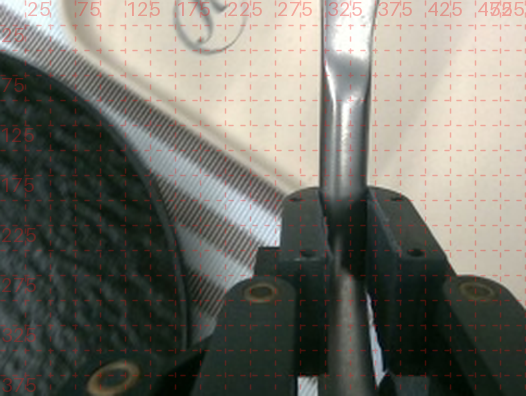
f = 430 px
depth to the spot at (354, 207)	0.09 metres.
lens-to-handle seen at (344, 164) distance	0.09 metres.
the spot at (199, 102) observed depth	0.17 metres.
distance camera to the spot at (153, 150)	0.18 metres.
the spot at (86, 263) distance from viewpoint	0.16 metres.
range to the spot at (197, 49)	0.18 metres.
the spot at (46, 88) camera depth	0.16 metres.
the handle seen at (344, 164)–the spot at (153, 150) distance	0.10 metres.
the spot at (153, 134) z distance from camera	0.18 metres.
